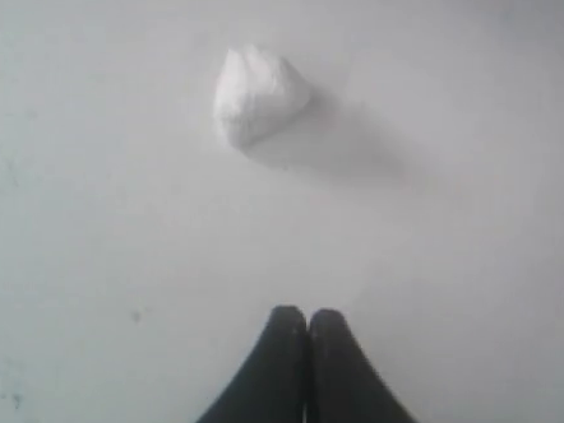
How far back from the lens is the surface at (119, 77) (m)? ~0.157 meters
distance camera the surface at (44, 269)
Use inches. ~5.9 inches
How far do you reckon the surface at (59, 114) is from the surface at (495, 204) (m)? ~0.107 meters
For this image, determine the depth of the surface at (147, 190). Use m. ~0.152 meters
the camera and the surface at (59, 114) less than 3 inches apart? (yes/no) no
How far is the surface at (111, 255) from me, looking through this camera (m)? ~0.149 meters
